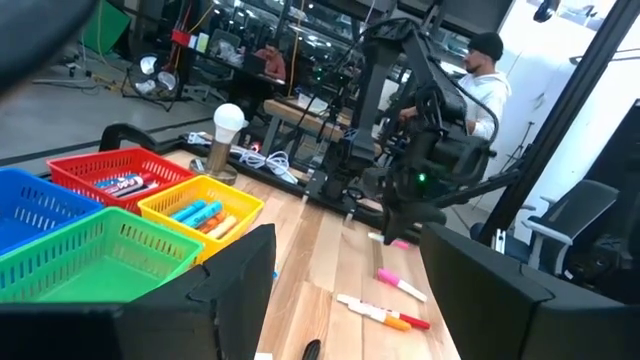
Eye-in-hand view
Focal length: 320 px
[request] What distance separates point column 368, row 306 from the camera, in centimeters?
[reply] 44.2
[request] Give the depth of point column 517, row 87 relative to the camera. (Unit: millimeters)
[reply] 3745
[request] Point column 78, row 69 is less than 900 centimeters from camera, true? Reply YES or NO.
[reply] YES.
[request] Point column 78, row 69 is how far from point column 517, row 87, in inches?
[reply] 203.4
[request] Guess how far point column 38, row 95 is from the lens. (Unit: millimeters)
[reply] 2978
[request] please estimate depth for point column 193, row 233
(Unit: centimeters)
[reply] 36.5
